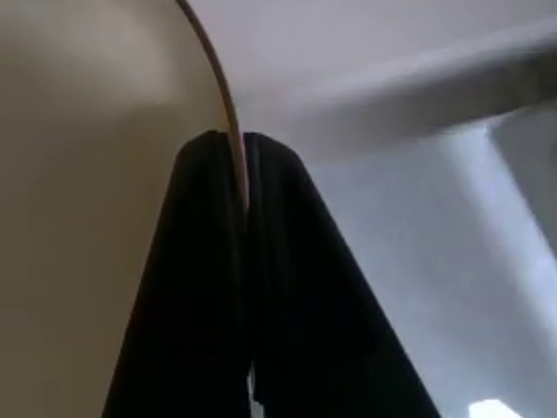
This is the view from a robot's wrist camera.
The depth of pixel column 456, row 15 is 17 cm.
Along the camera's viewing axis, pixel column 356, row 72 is 17 cm out.
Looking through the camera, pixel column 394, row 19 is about 17 cm away.
